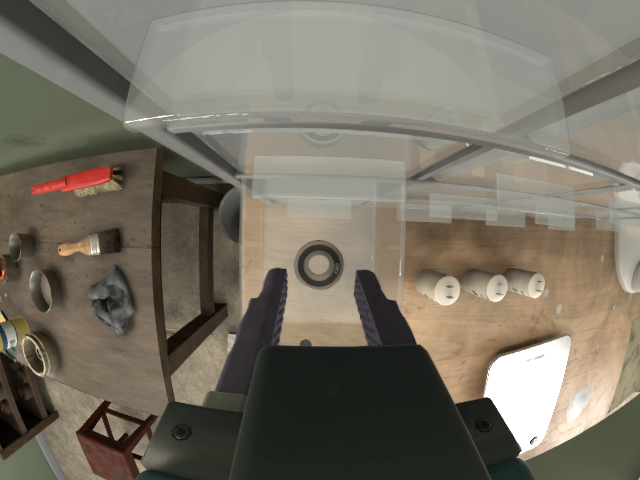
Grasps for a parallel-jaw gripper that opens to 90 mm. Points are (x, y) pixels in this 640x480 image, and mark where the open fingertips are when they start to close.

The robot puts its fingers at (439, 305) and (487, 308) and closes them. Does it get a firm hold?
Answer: No

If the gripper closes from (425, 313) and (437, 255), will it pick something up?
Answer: Yes

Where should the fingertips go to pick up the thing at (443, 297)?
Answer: [[426, 308], [446, 262]]

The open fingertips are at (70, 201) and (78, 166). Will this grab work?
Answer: Yes

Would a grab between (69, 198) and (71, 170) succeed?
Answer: Yes

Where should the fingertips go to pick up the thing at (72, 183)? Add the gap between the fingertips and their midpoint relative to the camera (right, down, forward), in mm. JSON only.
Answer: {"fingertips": [[72, 196], [74, 171]], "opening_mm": 56, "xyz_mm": [-554, -126, 461]}

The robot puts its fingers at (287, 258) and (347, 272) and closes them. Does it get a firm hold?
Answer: Yes

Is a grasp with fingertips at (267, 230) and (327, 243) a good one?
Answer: No

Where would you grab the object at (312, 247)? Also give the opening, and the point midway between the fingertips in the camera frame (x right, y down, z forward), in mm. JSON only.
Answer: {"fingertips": [[284, 268], [353, 252]], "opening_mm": 57, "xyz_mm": [-1, 17, 225]}

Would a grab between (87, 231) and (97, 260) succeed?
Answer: Yes

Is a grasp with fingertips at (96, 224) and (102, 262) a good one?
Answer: Yes

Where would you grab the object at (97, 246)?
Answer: [[86, 230], [89, 258]]

